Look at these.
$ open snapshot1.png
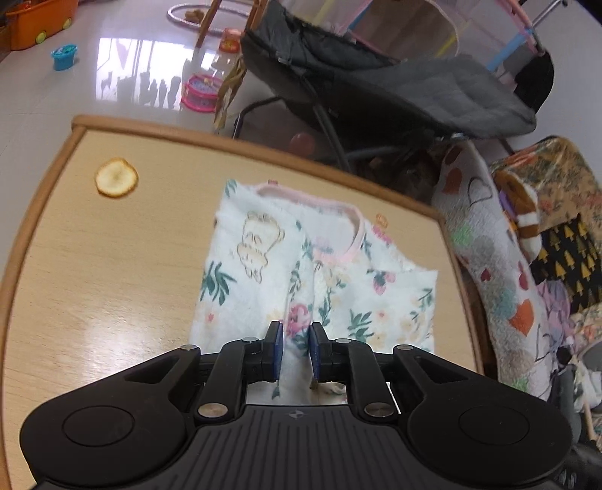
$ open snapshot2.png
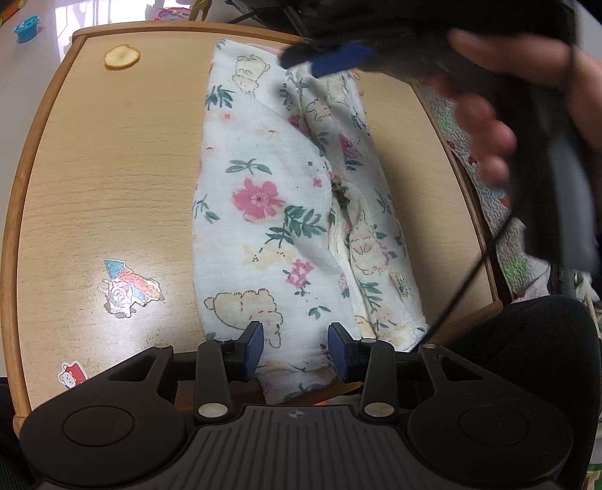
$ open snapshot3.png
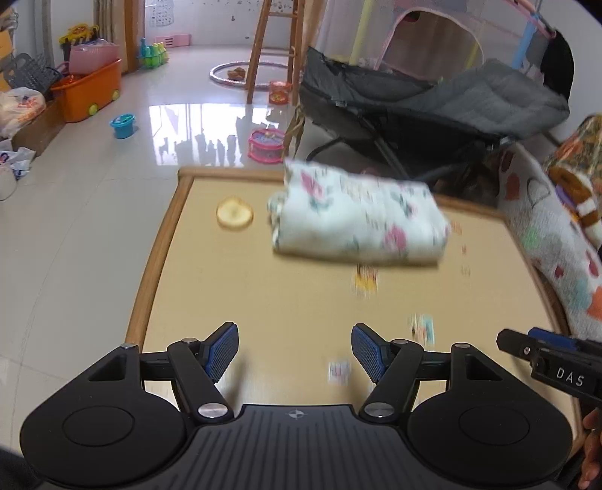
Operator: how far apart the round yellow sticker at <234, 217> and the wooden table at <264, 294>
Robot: 0.090 metres
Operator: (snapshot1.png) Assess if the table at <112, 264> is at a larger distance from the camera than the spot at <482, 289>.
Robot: no
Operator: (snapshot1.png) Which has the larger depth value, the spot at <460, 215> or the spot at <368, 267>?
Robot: the spot at <460, 215>
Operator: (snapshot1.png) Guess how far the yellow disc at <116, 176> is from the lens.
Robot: 0.190 metres
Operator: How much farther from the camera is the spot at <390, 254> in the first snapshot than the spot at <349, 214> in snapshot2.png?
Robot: 0.081 metres
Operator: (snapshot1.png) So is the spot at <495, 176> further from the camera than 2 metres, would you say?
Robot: no
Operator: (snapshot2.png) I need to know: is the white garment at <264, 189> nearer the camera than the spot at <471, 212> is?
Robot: yes
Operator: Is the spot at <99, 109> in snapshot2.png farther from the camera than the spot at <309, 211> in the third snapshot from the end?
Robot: no
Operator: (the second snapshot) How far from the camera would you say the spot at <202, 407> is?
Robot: 0.060 metres
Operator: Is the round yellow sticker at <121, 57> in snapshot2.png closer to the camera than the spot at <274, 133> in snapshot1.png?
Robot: yes
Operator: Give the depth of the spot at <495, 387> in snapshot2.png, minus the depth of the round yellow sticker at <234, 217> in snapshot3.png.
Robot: -0.218 metres
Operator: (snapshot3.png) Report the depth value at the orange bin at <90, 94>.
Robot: 1.215 metres
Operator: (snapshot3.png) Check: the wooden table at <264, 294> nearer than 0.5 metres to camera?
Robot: yes
